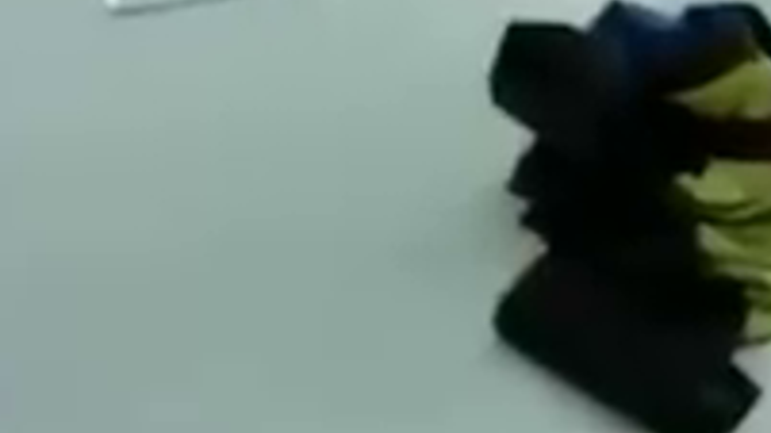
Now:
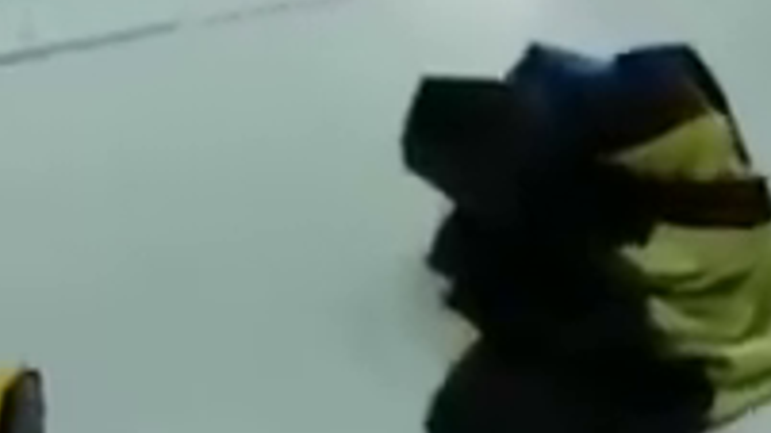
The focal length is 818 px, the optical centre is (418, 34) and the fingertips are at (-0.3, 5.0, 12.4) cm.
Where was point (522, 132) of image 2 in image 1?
[601, 76]
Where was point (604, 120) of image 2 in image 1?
[669, 65]
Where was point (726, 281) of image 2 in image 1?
[770, 212]
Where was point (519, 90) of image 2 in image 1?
[600, 39]
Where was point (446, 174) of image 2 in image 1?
[530, 110]
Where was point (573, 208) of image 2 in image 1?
[641, 145]
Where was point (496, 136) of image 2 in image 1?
[577, 77]
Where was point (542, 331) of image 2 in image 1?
[605, 250]
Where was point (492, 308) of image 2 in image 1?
[562, 228]
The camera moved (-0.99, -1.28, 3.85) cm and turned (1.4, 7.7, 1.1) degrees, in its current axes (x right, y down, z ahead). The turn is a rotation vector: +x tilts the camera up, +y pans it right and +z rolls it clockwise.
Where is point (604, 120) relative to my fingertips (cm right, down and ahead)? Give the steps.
In image 1: (669, 65)
Lens distortion: too large to triangulate
Estimated depth ~ 30.6 cm
Right of the camera ~ 7.1 cm
Down from the camera ~ 3.3 cm
Offset = (right, down, depth) - fingertips = (7.1, 3.3, 30.6) - (-0.3, 5.0, 12.4) = (7.4, -1.7, 18.2) cm
Between the fingers? no
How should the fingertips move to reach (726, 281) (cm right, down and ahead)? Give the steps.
In image 1: (770, 212)
Lens distortion: too large to triangulate
Estimated depth ~ 26.9 cm
Right of the camera ~ 11.0 cm
Down from the camera ~ 8.9 cm
Offset = (right, down, depth) - fingertips = (11.0, 8.9, 26.9) - (-0.3, 5.0, 12.4) = (11.3, 3.9, 14.5) cm
Between the fingers? no
